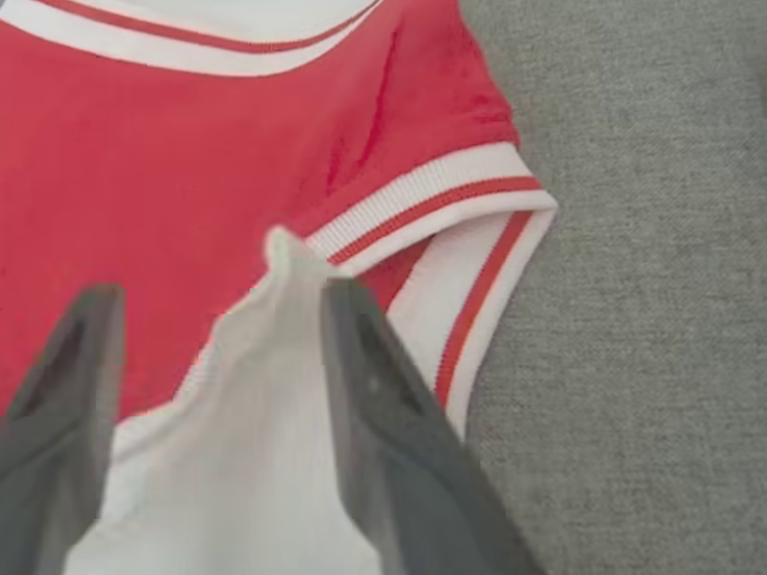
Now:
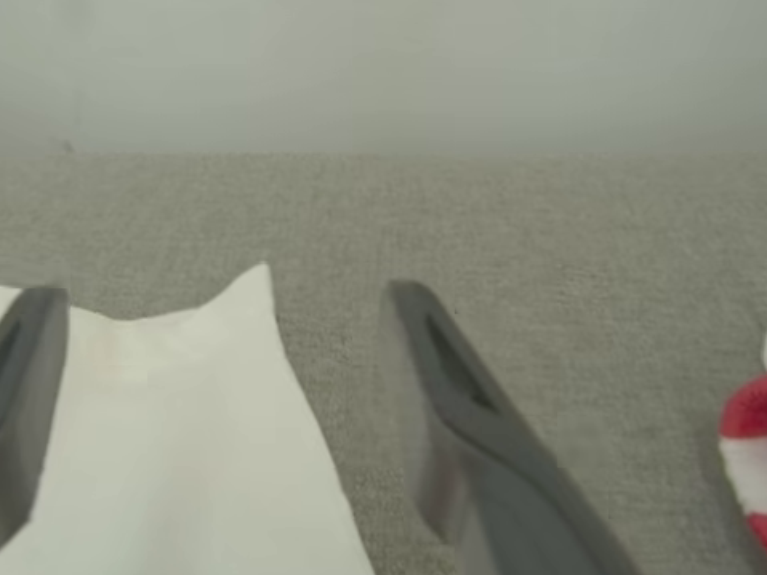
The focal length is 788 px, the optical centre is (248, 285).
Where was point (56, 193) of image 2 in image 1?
out of view
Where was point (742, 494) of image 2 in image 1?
out of view
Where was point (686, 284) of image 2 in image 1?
out of view
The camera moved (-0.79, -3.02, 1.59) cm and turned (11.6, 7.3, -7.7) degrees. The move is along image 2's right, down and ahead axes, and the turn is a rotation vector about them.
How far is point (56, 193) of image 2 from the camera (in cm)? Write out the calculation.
Same point in image 1: out of view, so can't triangulate
Estimated depth ≈ 29.6 cm
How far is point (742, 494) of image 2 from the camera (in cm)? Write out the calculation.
Same point in image 1: out of view, so can't triangulate
Estimated depth ≈ 15.9 cm
